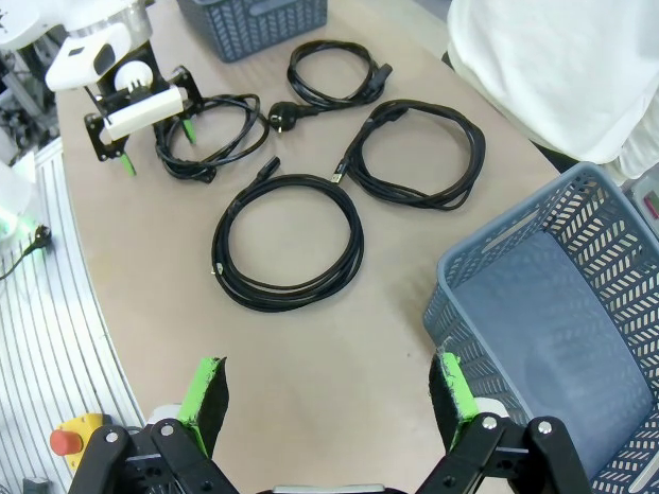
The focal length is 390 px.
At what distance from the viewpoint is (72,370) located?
494 mm

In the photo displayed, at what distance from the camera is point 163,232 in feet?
1.45

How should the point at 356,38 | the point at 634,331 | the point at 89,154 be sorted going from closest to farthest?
the point at 634,331 → the point at 89,154 → the point at 356,38

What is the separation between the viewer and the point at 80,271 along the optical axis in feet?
1.85

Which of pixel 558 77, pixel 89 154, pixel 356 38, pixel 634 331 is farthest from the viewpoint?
pixel 356 38

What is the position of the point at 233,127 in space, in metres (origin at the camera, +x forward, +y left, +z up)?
(0.507, 0.133, 0.166)

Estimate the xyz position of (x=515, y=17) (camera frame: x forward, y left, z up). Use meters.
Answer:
(0.386, -0.233, 0.293)

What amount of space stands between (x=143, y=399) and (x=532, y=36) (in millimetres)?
624

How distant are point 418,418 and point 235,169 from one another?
14.26 inches

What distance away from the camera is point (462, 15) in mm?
464

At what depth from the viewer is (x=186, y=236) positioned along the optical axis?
436 millimetres

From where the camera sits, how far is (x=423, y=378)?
359 mm

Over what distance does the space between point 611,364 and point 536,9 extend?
0.43 meters

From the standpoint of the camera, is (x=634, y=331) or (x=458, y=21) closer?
(x=634, y=331)

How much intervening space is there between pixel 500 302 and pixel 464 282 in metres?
0.05

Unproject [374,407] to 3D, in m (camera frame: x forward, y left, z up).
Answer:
(0.351, -0.043, -0.156)

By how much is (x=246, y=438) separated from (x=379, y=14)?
70.1 cm

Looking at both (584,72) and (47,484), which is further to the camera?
(47,484)

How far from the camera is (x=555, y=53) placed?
37.5cm

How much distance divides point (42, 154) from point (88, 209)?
417 mm

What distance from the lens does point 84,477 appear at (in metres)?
0.06

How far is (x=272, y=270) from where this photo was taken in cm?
41.3

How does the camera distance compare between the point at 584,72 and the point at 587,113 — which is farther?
the point at 587,113
